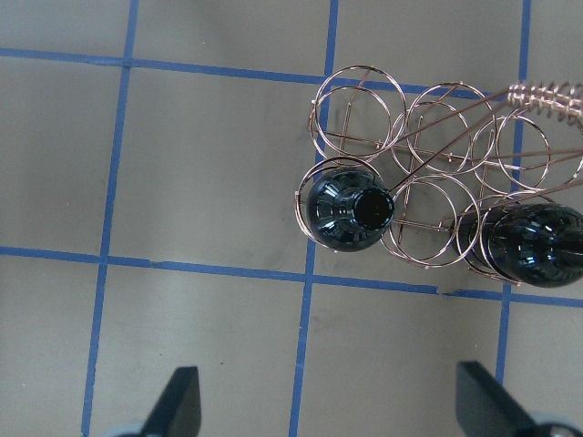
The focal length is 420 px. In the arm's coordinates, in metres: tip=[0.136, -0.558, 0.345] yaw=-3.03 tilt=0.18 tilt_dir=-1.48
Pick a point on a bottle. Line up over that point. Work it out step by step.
Bottle: at (351, 207)
Where the gripper would land: (304, 291)
Error right in the image ≈ 0.024 m
Error up in the image ≈ 0.073 m
Image right, in the arm's axes = (cos(yaw), sin(yaw)) = (cos(-3.03), sin(-3.03)) = (-0.994, -0.111)
Image up, in the arm's axes = (-sin(yaw), cos(yaw)) = (0.111, -0.994)
Move = error right * image right + error up * image up = 0.024 * (-0.994, -0.111) + 0.073 * (0.111, -0.994) = (-0.016, -0.075) m
New position = tip + move = (0.136, -0.558) + (-0.016, -0.075) = (0.120, -0.633) m
Length of the move = sqrt((-0.016)^2 + (-0.075)^2) = 0.077 m
Already lined up (within 0.02 m)? 0.077 >= 0.02, so no
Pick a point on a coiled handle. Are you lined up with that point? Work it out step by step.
Coiled handle: at (561, 100)
Where the gripper would land: (304, 291)
Error right in the image ≈ 0.108 m
Error up in the image ≈ 0.112 m
Image right, in the arm's axes = (cos(yaw), sin(yaw)) = (cos(-3.03), sin(-3.03)) = (-0.994, -0.111)
Image up, in the arm's axes = (-sin(yaw), cos(yaw)) = (0.111, -0.994)
Move = error right * image right + error up * image up = 0.108 * (-0.994, -0.111) + 0.112 * (0.111, -0.994) = (-0.095, -0.123) m
New position = tip + move = (0.136, -0.558) + (-0.095, -0.123) = (0.041, -0.681) m
Length of the move = sqrt((-0.095)^2 + (-0.123)^2) = 0.155 m
Lined up (within 0.02 m)? 0.155 >= 0.02, so no
